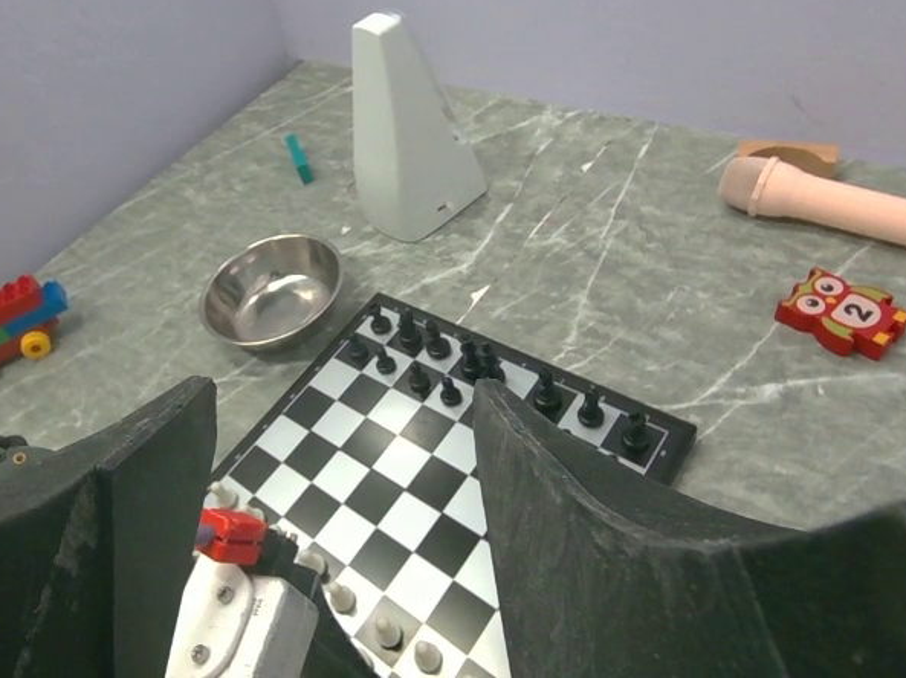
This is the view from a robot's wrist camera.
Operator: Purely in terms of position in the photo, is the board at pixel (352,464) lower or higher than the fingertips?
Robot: Lower
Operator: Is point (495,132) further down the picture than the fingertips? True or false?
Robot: False
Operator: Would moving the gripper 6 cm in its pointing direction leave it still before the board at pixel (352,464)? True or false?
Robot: True
